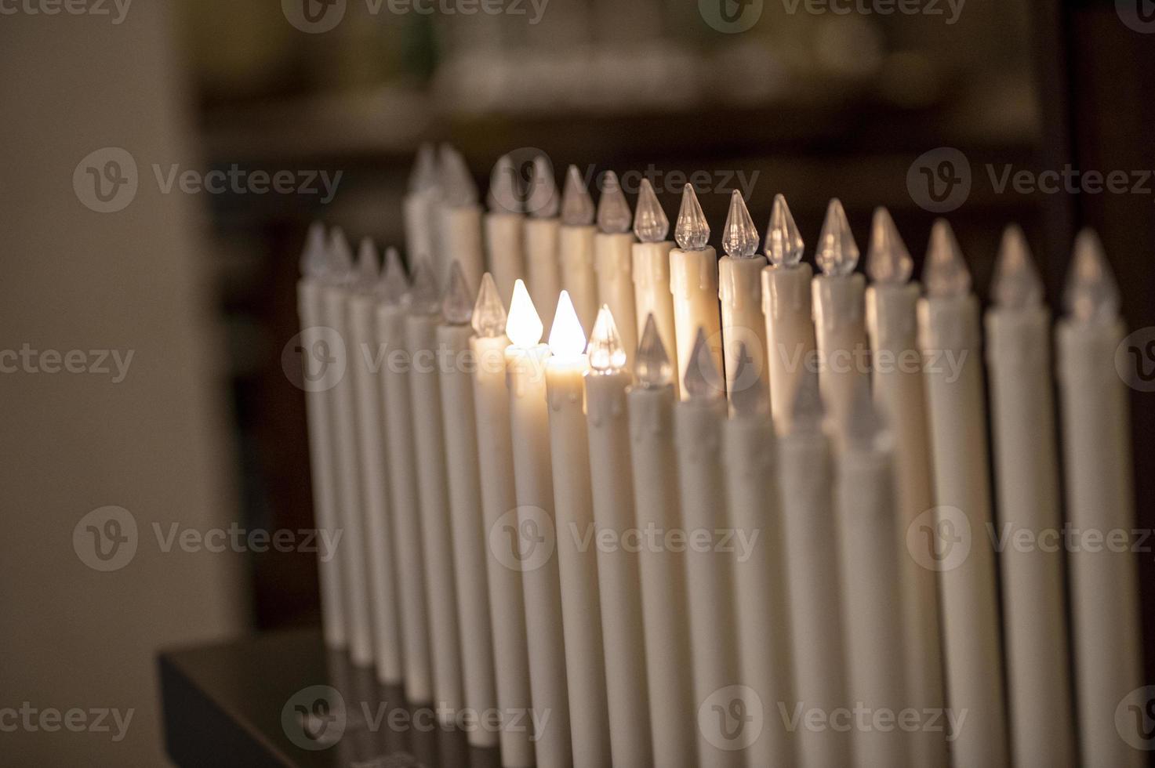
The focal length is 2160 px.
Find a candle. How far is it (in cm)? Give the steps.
Position in the image: (908, 462)
Edges: (880, 208), (935, 767)
Size in pixels = √((935 − 880)² + (767 − 208)²) = 562 px
Real size ≈ 19.5 cm
Distance = focal length × real size / size in pixels = 2160 × 19.5 / 562 = 74.9 cm
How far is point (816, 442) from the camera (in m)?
0.724
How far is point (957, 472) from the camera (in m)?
0.733
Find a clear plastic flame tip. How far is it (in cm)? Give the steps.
Position in the image: (1091, 283)
Edges: (1084, 230), (1095, 321)
Size in pixels = √((1095 − 1084)² + (321 − 230)²) = 92 px
Real size ≈ 2.9 cm
Distance = focal length × real size / size in pixels = 2160 × 2.9 / 92 = 68.1 cm
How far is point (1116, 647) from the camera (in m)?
0.709
